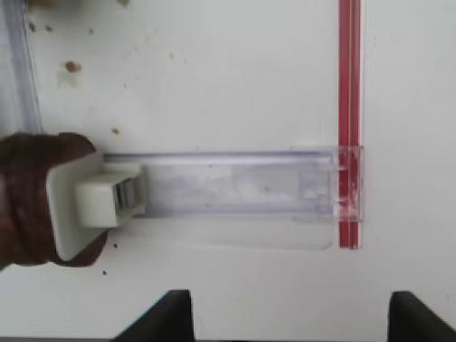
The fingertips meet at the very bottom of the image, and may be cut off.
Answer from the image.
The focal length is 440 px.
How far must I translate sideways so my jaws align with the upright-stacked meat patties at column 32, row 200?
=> 10.6 cm left
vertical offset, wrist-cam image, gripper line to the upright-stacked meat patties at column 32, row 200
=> 0.8 cm up
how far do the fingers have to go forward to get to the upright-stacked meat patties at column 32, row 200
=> Roughly 7.3 cm
